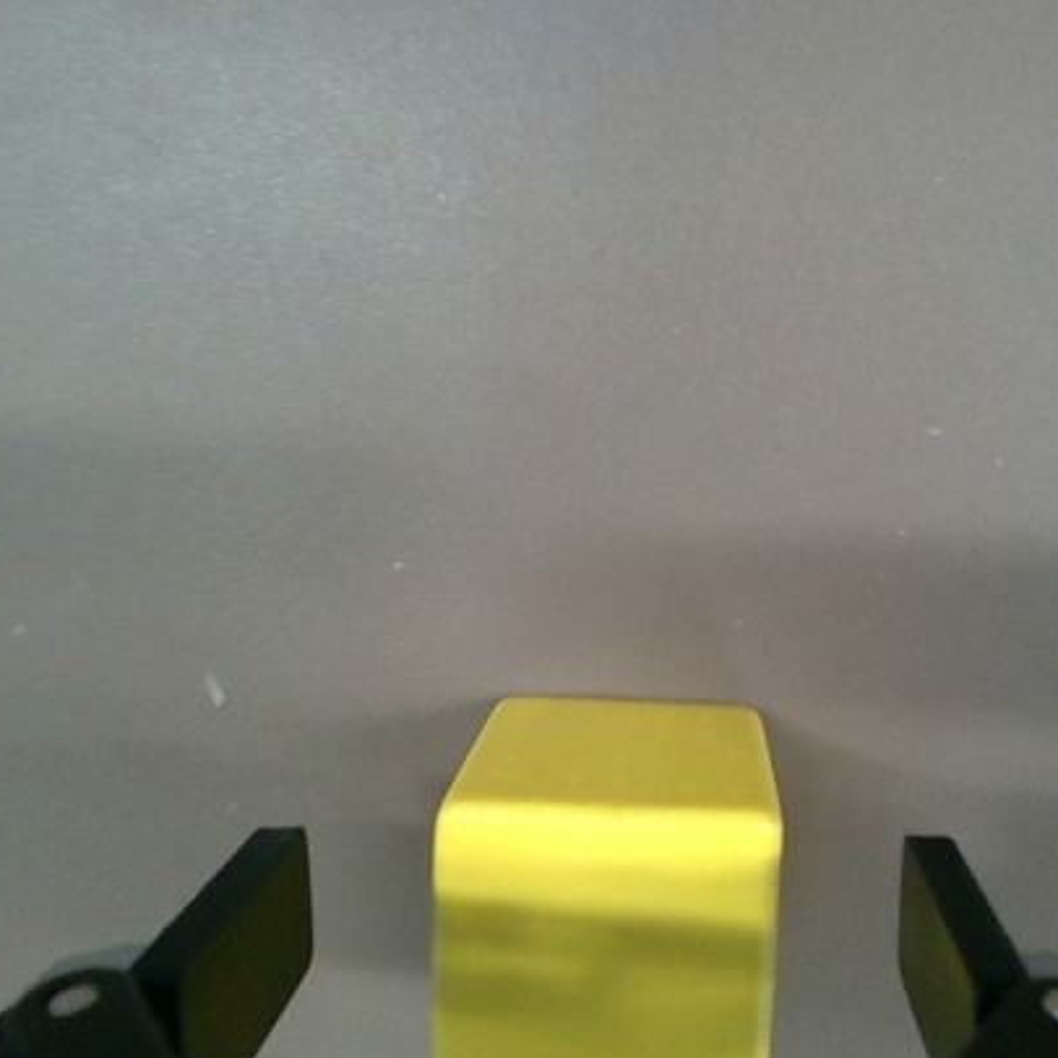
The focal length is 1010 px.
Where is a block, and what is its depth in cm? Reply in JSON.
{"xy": [608, 840], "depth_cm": 14.5}
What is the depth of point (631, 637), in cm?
18.8
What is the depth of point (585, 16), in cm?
17.5
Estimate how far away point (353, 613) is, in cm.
18.8
